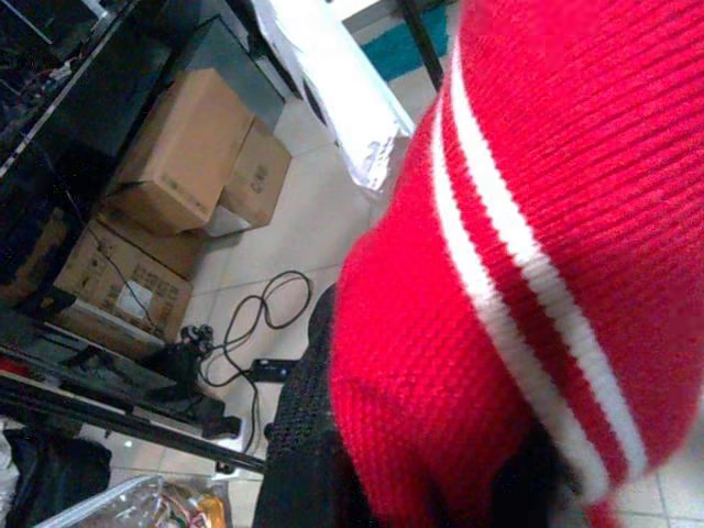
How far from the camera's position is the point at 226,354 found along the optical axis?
105.3cm

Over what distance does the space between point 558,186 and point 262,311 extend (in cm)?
104.2

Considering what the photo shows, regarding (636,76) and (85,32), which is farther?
(85,32)

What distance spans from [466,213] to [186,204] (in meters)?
1.06

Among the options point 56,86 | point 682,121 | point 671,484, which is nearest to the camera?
point 682,121

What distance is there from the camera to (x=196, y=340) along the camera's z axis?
1.06 m

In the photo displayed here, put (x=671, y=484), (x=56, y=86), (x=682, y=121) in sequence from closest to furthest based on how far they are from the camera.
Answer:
(x=682, y=121) → (x=671, y=484) → (x=56, y=86)

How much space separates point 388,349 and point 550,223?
0.99 inches

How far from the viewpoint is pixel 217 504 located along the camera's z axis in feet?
3.00

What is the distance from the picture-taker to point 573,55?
0.06m

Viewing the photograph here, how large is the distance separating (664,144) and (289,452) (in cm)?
6.1

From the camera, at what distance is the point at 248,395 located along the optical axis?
3.238 feet

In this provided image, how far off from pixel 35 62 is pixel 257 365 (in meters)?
0.78

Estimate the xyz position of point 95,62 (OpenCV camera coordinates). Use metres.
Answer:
(-0.549, -0.432, 0.932)

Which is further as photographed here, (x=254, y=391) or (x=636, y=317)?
(x=254, y=391)

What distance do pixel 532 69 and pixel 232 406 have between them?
3.406ft

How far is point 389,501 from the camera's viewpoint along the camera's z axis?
2.12 inches

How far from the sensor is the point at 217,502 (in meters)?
0.92

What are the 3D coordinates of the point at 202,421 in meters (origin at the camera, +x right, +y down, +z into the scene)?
(-0.323, 0.332, 0.944)

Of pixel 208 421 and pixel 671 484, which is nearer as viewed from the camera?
pixel 671 484

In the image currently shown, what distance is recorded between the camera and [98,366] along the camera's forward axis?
3.038 feet

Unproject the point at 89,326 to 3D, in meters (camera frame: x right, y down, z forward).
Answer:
(-0.598, 0.136, 0.997)

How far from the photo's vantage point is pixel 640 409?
6.1 centimetres
